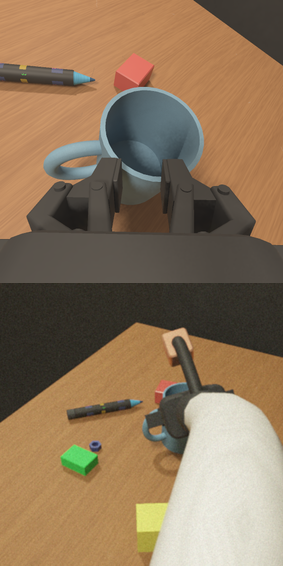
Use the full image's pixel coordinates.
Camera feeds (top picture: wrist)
[request] Distance, the mug at 137,141 to the block at 133,73? Use a full sentence.
[reply] The straight-line distance between the mug at 137,141 and the block at 133,73 is 7.7 cm.
[request] What's the camera's distance to the mug at 137,141? Use a full sentence.
[reply] As far as I can tell, the mug at 137,141 is 20.8 cm from the camera.
[request] Of the spot at pixel 66,17 and the marker at 41,75, which is a longer way from the camera? Use a full sentence.
[reply] Out of the spot at pixel 66,17 and the marker at 41,75, the one further from the camera is the spot at pixel 66,17.
[request] Along the viewing direction, how far away is the spot at pixel 8,13? Use a full sentence.
[reply] The spot at pixel 8,13 appears at a camera distance of 25.0 cm.
